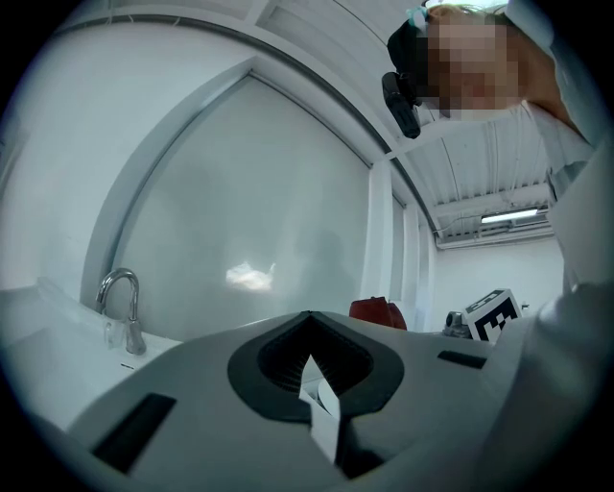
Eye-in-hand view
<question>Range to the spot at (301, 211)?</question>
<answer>0.90 m.</answer>
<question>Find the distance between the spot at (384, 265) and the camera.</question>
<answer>1.18 m.</answer>
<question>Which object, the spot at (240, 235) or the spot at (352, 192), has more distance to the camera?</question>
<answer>The spot at (352, 192).</answer>
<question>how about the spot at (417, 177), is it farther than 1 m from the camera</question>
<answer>Yes.</answer>
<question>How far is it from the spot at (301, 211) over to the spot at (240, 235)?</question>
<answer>0.41 m.</answer>
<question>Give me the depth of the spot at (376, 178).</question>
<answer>1.48 m.</answer>
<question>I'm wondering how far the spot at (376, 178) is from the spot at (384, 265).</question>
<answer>1.00 m.</answer>
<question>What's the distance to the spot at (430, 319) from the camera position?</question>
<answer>2.33 m.</answer>
